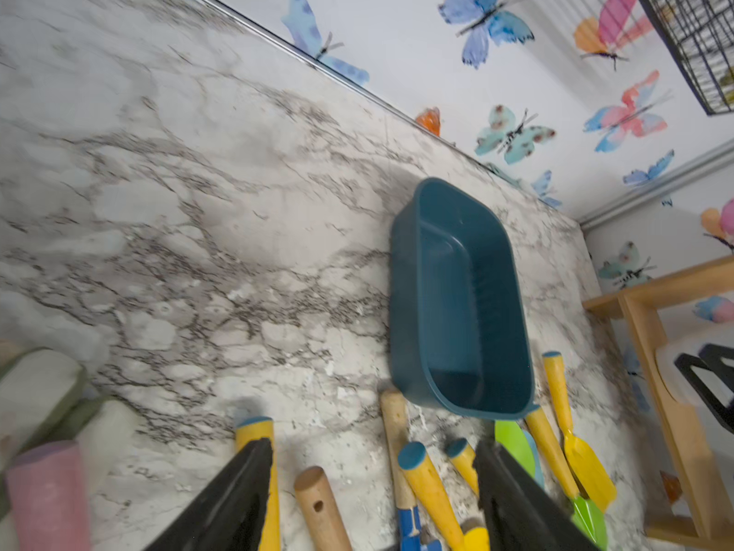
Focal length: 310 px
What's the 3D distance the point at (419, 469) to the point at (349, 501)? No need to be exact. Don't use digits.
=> Sixty-three millimetres.
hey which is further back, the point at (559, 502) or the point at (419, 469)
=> The point at (559, 502).
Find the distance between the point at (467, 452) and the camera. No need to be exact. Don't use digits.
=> Three hundred three millimetres.
